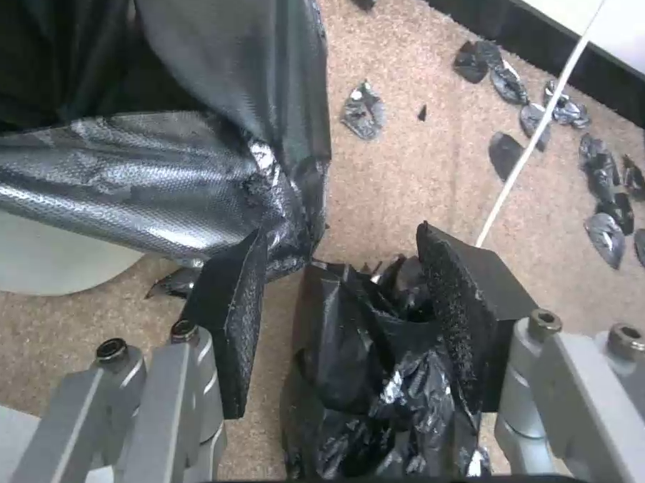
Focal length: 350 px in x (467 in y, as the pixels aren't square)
quick q: point (451, 63) farther from cam than point (401, 333)? Yes.
quick q: point (479, 181) farther from cam than point (598, 80)? No.
Say the depth of point (389, 88). No need to be exact. Depth: 46 cm.
Distance from camera to point (366, 65): does it exceed 60 cm? No.
Tell me the distance from the viewpoint to point (604, 218). No need to be exact. About 50 cm from the camera.
What distance is there between point (598, 80) and point (604, 218)? No need to be exact. Roughly 18 cm.
